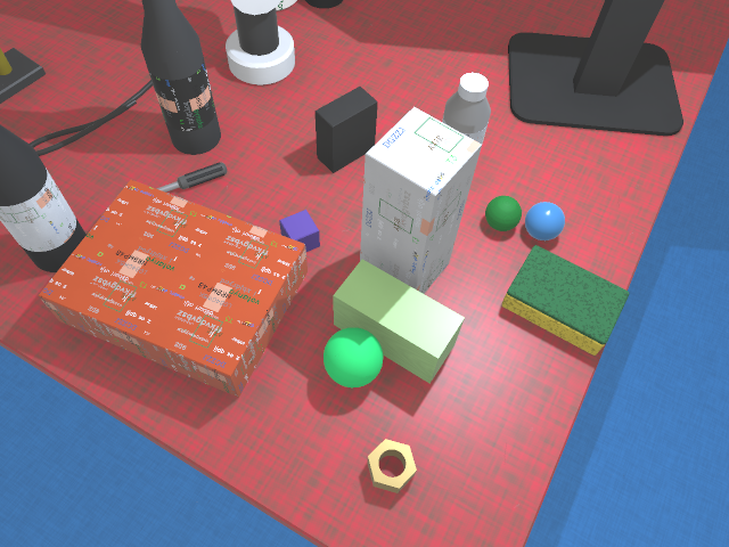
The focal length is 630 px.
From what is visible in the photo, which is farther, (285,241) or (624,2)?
(624,2)

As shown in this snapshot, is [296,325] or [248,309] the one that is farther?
[296,325]

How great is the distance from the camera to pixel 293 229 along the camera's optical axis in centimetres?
66.3

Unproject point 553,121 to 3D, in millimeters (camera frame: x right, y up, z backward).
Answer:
(238, 192, -791)

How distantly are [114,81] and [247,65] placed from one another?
7.06 inches

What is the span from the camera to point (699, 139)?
1753 mm

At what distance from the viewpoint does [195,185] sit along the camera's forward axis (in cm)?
72.2

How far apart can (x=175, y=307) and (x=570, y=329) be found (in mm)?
383

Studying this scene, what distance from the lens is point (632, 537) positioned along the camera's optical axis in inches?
47.39

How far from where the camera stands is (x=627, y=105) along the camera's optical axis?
2.650 feet

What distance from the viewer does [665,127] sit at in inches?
31.10

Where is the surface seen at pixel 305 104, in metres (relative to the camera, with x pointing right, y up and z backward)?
(-0.075, 0.217, -0.804)

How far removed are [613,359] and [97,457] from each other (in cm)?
111.1

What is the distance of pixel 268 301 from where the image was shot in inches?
23.29

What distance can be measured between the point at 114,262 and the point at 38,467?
2.758ft

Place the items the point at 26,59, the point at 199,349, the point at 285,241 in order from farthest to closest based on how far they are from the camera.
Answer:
the point at 26,59 → the point at 285,241 → the point at 199,349

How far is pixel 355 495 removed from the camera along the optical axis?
55.6cm
